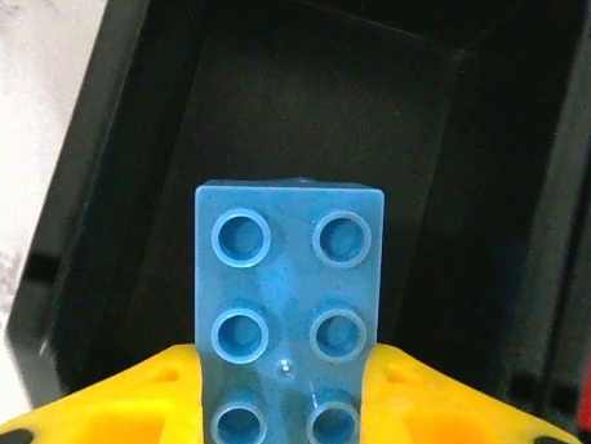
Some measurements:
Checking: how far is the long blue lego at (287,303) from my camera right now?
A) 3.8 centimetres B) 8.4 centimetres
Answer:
B) 8.4 centimetres
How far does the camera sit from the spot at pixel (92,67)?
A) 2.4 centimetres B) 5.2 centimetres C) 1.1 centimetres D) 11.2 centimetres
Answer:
D) 11.2 centimetres
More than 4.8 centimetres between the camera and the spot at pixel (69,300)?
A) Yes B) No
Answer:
A) Yes
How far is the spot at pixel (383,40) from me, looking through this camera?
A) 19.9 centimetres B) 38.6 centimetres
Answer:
A) 19.9 centimetres
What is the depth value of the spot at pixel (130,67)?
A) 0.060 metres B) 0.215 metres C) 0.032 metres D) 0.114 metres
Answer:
D) 0.114 metres
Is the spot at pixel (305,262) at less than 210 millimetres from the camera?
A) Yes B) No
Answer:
A) Yes
